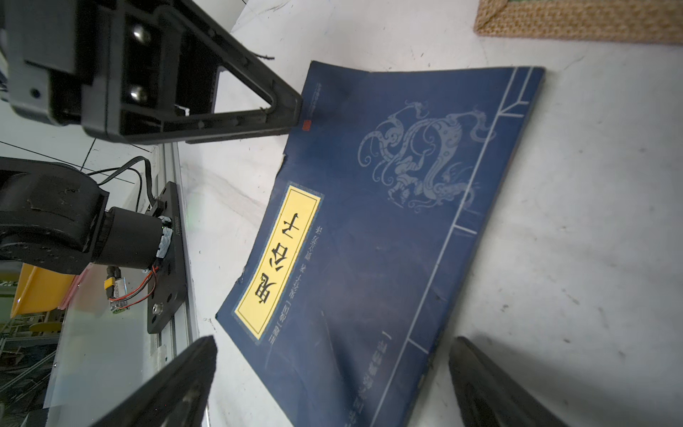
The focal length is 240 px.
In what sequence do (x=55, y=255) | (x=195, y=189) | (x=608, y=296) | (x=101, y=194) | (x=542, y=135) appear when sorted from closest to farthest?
(x=608, y=296) < (x=542, y=135) < (x=55, y=255) < (x=101, y=194) < (x=195, y=189)

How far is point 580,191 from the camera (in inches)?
3.39

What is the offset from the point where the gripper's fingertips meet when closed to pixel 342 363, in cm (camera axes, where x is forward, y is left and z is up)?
(2.8, -0.5, -2.2)

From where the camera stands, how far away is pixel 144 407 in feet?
0.199

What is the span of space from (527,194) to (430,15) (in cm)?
12.0

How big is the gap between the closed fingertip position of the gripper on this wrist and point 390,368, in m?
0.033

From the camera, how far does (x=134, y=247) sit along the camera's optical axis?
0.268 meters

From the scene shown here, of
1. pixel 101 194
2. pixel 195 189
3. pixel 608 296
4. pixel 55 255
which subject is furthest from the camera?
pixel 195 189

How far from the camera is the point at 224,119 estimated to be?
12.0cm

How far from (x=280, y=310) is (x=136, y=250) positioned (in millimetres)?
219

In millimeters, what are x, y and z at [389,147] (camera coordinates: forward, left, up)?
(136, -33, 35)

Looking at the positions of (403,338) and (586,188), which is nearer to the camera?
(586,188)

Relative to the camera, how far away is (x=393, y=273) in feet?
0.388

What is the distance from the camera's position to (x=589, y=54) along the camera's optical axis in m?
0.095

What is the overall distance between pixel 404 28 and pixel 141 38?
0.485 ft

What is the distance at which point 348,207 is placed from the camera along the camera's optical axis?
0.471ft

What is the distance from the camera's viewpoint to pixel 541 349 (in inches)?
3.23

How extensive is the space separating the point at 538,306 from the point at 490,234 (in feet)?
0.092

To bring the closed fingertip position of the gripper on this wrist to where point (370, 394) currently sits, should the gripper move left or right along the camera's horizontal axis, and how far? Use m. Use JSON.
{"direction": "right", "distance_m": 0.017}

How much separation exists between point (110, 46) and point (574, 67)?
0.190 meters

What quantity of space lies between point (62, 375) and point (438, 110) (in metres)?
0.760

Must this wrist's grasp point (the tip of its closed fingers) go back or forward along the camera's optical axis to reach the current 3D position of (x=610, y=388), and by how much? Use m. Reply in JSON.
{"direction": "back", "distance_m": 0.024}

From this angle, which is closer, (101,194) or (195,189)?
(101,194)

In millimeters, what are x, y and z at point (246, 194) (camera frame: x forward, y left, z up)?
(230, 82, 17)

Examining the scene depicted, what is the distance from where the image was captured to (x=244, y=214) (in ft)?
0.731

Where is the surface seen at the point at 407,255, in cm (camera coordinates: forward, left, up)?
(11.6, -3.7, -1.9)

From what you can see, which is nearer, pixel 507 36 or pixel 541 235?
pixel 541 235
